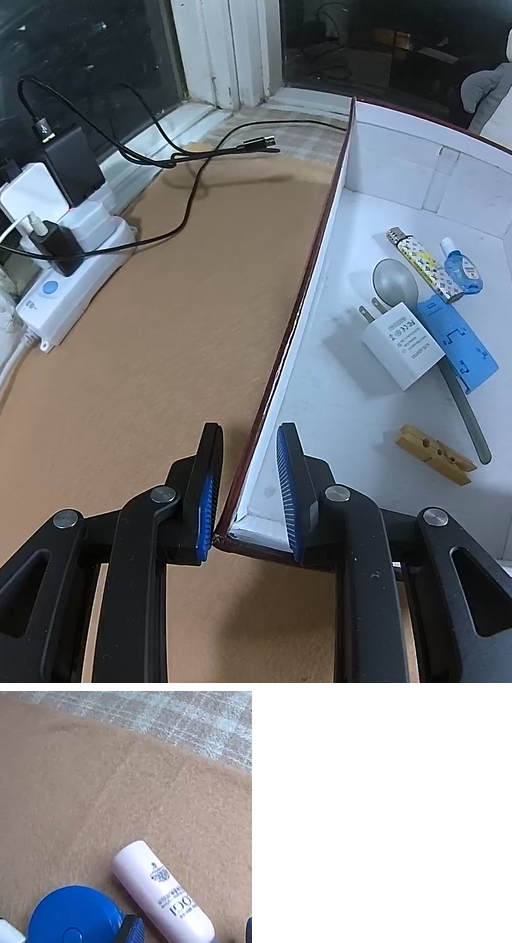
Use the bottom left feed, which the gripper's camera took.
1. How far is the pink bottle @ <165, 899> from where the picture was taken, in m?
0.120 m
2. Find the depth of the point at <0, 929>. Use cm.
13.5 cm
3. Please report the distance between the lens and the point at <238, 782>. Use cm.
15.6 cm
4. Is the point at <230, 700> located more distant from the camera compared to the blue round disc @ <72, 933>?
yes
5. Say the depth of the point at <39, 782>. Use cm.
18.2 cm
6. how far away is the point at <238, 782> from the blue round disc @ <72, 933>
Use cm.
11.7 cm
